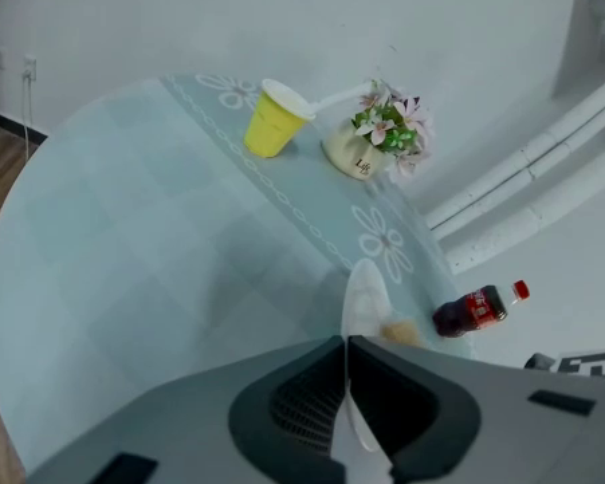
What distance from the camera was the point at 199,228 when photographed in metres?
0.156

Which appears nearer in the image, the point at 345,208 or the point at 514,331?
the point at 345,208

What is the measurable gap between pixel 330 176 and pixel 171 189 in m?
0.246

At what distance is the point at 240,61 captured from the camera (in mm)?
477

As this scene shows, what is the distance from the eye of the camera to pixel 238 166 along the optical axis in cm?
21.6

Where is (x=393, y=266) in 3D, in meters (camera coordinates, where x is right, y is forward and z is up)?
(0.144, 0.299, -0.039)

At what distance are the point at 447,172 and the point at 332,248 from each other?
3.000ft

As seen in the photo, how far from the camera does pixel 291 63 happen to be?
48.9 centimetres

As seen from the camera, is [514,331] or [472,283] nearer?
[514,331]

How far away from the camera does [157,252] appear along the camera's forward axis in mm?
129

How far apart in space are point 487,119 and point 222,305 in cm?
107.1

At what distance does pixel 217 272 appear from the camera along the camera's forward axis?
0.484ft

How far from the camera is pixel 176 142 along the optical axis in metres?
0.182

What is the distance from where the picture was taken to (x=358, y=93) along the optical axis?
19.3 centimetres

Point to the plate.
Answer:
(364, 296)

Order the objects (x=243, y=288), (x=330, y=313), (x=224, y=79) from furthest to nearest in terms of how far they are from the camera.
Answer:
(x=224, y=79), (x=330, y=313), (x=243, y=288)

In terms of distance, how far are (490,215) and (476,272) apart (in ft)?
0.823

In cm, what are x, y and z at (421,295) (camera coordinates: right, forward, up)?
(20.4, 30.6, -9.6)
